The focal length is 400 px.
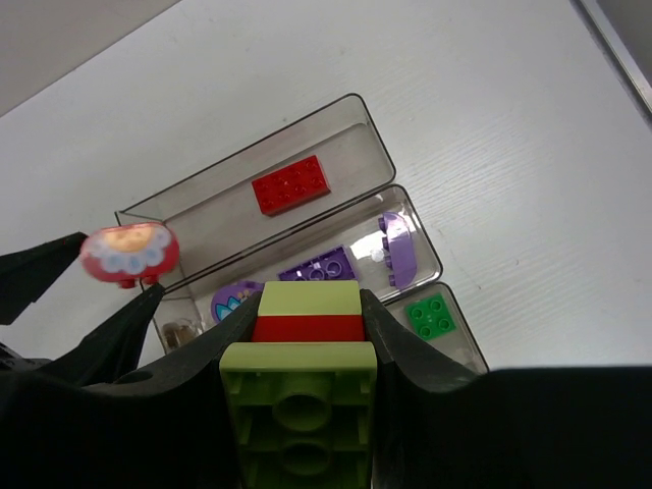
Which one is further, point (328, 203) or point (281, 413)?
point (328, 203)

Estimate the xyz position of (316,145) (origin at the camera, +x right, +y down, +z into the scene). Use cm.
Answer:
(-1.1, -9.5, 37.6)

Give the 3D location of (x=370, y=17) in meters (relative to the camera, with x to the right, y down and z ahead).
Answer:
(0.040, -0.215, 0.373)

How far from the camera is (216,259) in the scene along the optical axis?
387 mm

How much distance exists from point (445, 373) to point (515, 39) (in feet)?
1.218

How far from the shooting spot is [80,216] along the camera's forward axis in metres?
0.420

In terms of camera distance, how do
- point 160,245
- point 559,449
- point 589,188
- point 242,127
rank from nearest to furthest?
point 559,449 < point 160,245 < point 589,188 < point 242,127

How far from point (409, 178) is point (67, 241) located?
0.271 m

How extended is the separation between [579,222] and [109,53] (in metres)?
0.487

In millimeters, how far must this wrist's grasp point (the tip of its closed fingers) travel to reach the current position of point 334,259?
195

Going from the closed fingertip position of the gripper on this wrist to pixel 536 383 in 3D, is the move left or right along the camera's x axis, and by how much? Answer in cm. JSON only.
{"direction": "right", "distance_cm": 2.2}

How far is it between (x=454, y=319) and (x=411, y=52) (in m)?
0.242

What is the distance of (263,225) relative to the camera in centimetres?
38.0

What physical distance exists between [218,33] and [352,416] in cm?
41.8

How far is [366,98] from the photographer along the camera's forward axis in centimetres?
37.0

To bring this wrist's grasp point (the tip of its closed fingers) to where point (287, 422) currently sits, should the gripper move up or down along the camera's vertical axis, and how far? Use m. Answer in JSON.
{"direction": "down", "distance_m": 0.019}

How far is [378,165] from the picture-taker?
36.4 centimetres

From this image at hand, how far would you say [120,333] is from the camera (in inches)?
9.43

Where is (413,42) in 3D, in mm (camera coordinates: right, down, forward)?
(78, -187, 365)

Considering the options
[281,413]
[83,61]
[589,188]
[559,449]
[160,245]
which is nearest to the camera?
[559,449]

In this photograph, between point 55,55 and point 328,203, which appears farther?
point 55,55

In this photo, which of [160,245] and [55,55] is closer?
[160,245]

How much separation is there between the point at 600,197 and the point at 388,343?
323 mm

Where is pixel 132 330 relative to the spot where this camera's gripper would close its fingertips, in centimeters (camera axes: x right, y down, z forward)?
(-12.0, 3.4, 10.8)

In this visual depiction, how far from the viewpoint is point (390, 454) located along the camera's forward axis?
74mm

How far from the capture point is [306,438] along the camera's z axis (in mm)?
90

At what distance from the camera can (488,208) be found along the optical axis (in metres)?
0.345
